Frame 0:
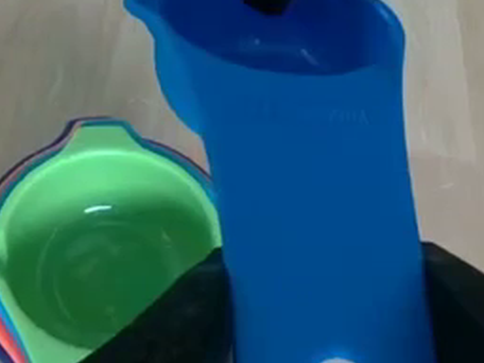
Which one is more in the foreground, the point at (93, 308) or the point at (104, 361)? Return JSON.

{"value": "point at (104, 361)"}

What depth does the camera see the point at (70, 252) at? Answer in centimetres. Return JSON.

{"value_cm": 19.3}

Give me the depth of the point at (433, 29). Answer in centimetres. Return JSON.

{"value_cm": 34.1}

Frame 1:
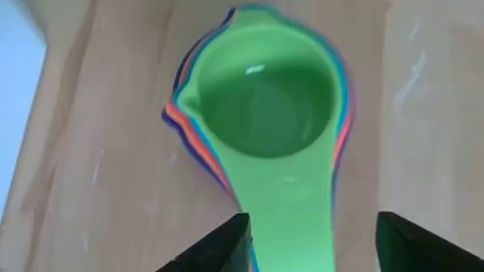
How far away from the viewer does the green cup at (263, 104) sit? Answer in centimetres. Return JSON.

{"value_cm": 18.0}

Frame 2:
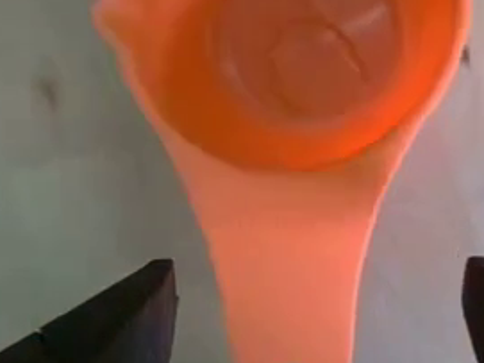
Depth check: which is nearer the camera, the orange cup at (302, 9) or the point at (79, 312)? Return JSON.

{"value": "point at (79, 312)"}

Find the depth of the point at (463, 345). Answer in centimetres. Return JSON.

{"value_cm": 16.2}

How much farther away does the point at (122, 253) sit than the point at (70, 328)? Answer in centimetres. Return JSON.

{"value_cm": 11.0}

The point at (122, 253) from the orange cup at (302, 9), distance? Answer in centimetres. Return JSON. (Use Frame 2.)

{"value_cm": 9.3}

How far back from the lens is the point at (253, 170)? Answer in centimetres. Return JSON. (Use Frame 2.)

{"value_cm": 12.3}

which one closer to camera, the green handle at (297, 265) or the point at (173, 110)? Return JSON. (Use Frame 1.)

{"value": "green handle at (297, 265)"}

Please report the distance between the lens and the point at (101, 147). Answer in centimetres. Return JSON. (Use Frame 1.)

{"value_cm": 22.0}

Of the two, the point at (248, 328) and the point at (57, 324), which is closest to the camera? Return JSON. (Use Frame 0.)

{"value": "point at (248, 328)"}

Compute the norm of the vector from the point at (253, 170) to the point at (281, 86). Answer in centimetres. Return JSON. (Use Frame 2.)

{"value_cm": 4.4}

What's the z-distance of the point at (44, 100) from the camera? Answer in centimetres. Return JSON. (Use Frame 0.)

{"value_cm": 26.7}

